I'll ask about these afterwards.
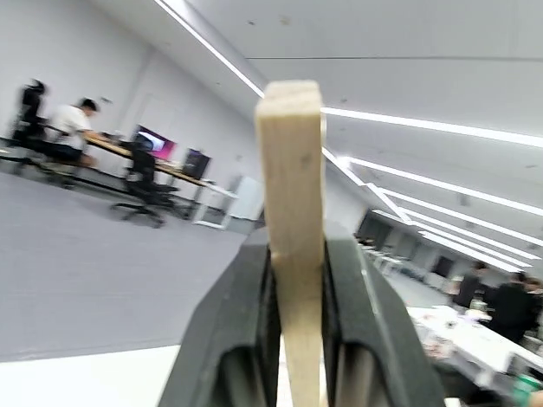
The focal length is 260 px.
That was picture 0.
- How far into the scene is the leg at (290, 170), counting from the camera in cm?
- 6.2 cm from the camera.
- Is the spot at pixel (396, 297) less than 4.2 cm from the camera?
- No
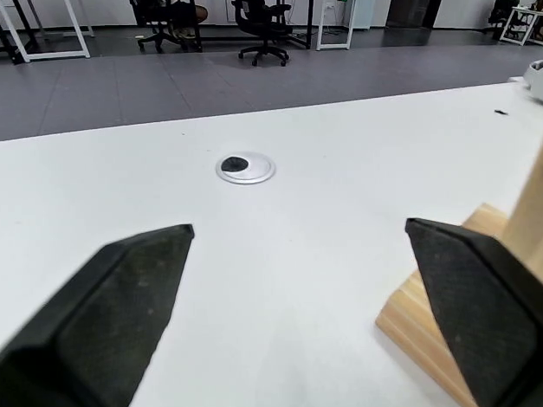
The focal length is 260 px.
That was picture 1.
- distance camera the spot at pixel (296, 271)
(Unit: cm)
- Roughly 18.0 cm.
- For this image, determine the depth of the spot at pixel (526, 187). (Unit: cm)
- I'd say 10.1 cm.
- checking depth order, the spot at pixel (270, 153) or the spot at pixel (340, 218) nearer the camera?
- The spot at pixel (340, 218) is closer to the camera.
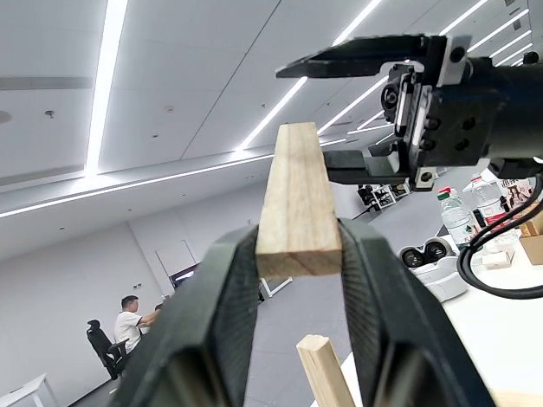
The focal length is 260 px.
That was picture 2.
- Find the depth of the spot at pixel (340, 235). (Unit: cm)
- Its depth is about 9.0 cm.
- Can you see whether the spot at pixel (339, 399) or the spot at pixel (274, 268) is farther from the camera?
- The spot at pixel (339, 399), it's more distant.
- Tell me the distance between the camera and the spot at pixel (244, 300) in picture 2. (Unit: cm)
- I'd estimate 7.5 cm.
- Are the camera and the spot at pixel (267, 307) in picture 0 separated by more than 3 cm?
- Yes
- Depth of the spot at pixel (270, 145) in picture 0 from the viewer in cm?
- Close to 6.1 cm.
